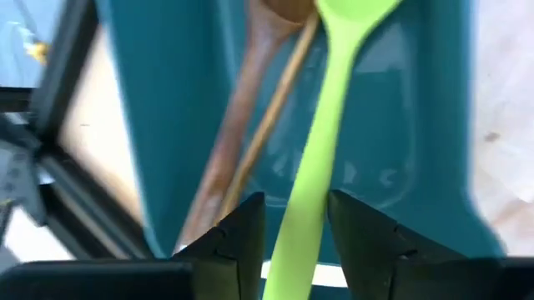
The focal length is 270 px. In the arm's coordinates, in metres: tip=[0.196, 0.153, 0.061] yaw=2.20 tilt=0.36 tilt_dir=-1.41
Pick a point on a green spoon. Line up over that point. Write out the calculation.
Green spoon: at (328, 132)
Spot straight below the gripper: (294, 199)
Offset right in the image ≈ 0.011 m
Offset up in the image ≈ 0.027 m
Image right, in the arm's axes = (cos(yaw), sin(yaw)) = (cos(2.20), sin(2.20)) = (-0.589, 0.808)
Image up, in the arm's axes = (-sin(yaw), cos(yaw)) = (-0.808, -0.589)
Move = offset right · image right + offset up · image up = 0.011 · (-0.589, 0.808) + 0.027 · (-0.808, -0.589) = (-0.028, -0.007) m
Target = tip + move = (0.196, 0.153) + (-0.028, -0.007) = (0.168, 0.146) m
Distance to move = √((-0.028)² + (-0.007)²) = 0.029 m
Lined up before moving (within 0.02 m)? 0.029 ≥ 0.02, so no
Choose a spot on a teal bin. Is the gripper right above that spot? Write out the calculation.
Teal bin: at (417, 150)
Spot straight below the gripper: (294, 199)
Offset right in the image ≈ 0.054 m
Offset up in the image ≈ 0.013 m
Image right, in the arm's axes = (cos(yaw), sin(yaw)) = (cos(2.20), sin(2.20)) = (-0.589, 0.808)
Image up, in the arm's axes = (-sin(yaw), cos(yaw)) = (-0.808, -0.589)
Move = offset right · image right + offset up · image up = 0.054 · (-0.589, 0.808) + 0.013 · (-0.808, -0.589) = (-0.042, 0.036) m
Target = tip + move = (0.196, 0.153) + (-0.042, 0.036) = (0.154, 0.189) m
Distance to move = √((-0.042)² + 0.036²) = 0.055 m
Lined up (within 0.02 m)? 0.055 ≥ 0.02, so no
